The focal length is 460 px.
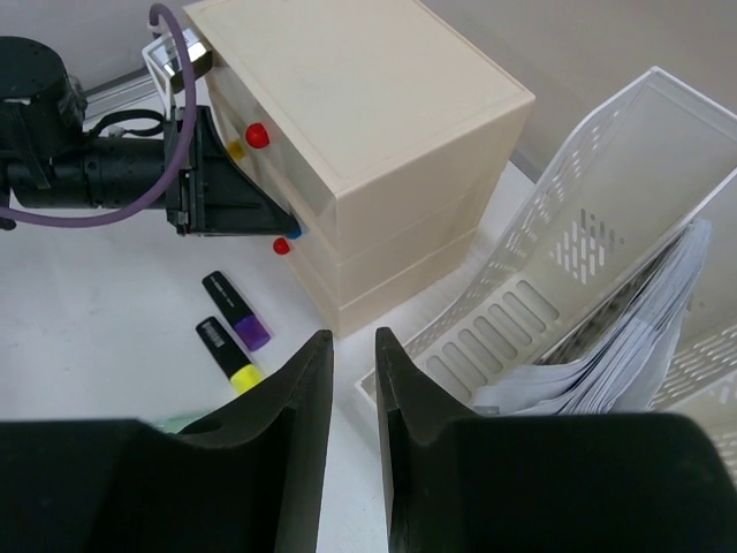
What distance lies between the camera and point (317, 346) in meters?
0.132

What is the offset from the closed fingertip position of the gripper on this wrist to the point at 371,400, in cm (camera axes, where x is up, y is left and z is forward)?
(-8.0, -0.6, 22.4)

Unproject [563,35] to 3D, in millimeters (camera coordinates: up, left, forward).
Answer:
(262, -207, 483)

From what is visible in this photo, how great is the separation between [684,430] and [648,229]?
0.382 m

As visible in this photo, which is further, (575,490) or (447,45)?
(447,45)

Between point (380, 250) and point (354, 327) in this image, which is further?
point (354, 327)

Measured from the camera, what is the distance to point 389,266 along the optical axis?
1.328 feet

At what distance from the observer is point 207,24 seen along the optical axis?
0.352m

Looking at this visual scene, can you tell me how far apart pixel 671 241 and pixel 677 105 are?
99 millimetres

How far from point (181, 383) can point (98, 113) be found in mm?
426

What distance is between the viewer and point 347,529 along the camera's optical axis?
40.5 cm

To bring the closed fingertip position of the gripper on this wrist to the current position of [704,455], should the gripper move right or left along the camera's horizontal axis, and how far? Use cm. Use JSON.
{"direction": "right", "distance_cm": 2.9}

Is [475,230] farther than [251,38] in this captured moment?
Yes

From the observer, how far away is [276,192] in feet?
1.282

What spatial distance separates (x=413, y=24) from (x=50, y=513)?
0.398m

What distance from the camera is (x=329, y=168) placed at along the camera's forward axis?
0.286 m

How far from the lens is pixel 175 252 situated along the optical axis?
0.531 metres

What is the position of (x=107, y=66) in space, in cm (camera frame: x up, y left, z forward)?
(33.5, 41.4, 70.7)

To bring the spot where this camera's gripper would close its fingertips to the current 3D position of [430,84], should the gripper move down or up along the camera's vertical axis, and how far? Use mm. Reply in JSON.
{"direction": "up", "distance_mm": 160}

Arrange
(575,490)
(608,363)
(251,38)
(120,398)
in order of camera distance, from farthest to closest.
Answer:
(120,398), (251,38), (608,363), (575,490)

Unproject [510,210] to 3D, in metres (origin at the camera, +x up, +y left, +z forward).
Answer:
(0.087, -0.176, 0.571)

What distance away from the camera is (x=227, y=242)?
0.540m

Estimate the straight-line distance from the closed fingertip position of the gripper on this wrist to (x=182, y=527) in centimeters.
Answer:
10.6

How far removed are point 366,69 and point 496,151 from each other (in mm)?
115

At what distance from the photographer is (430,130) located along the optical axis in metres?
0.305

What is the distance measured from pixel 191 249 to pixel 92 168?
217mm

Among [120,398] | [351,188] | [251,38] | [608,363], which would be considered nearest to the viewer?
[608,363]
